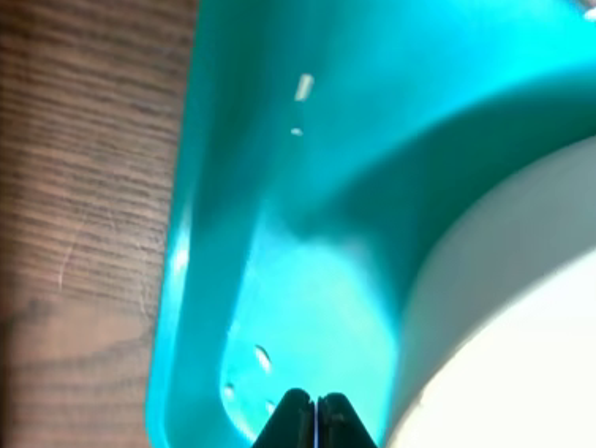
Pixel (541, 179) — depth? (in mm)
Approximately 99 mm.
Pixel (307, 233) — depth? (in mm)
Approximately 115 mm.
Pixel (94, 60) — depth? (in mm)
Approximately 101 mm.
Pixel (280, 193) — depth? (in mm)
Approximately 110 mm.
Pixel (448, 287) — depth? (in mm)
Approximately 101 mm.
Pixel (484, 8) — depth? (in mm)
Approximately 90 mm.
